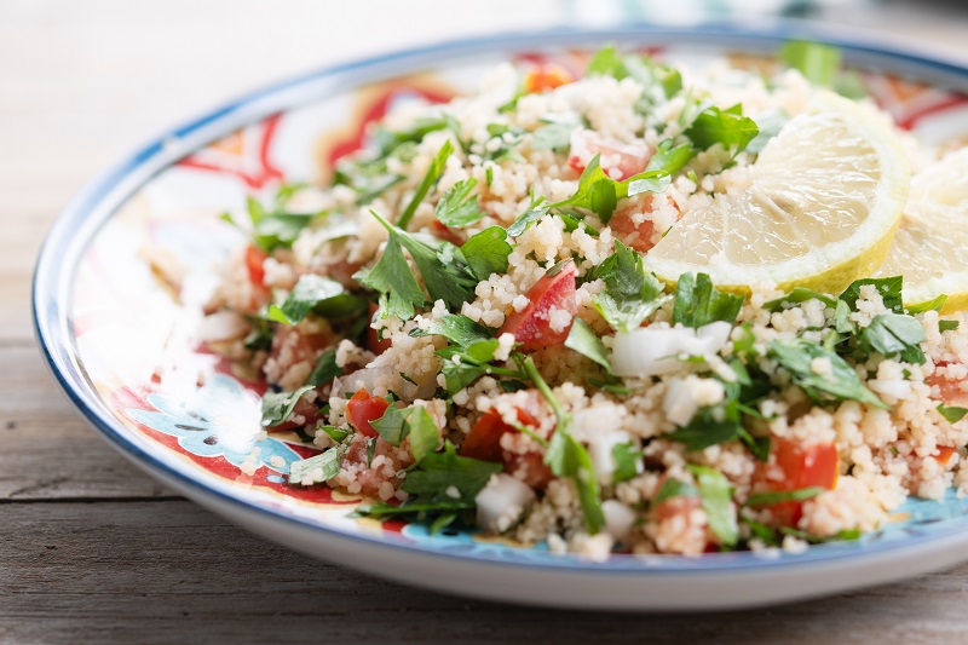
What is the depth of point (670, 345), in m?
0.471
